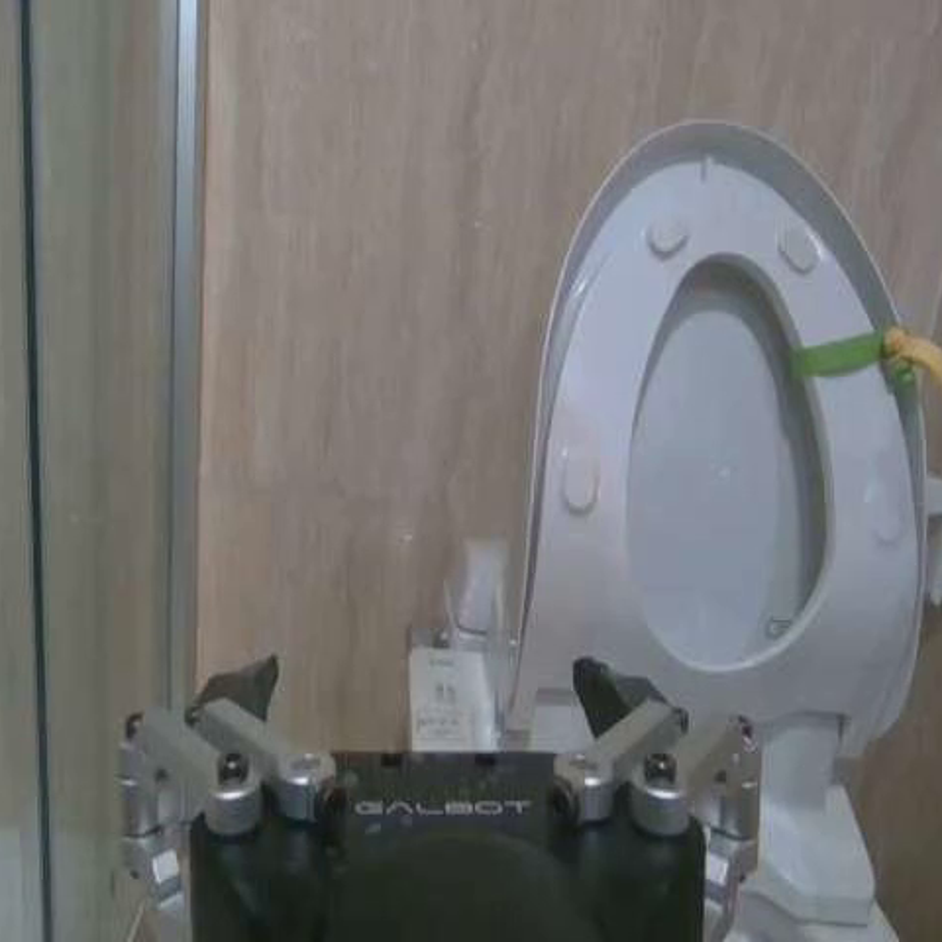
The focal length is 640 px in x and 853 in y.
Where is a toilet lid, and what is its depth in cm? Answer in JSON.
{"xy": [725, 521], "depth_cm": 65.7}
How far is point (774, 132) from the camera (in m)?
0.87
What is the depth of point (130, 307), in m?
0.77
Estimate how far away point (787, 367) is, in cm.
63.2
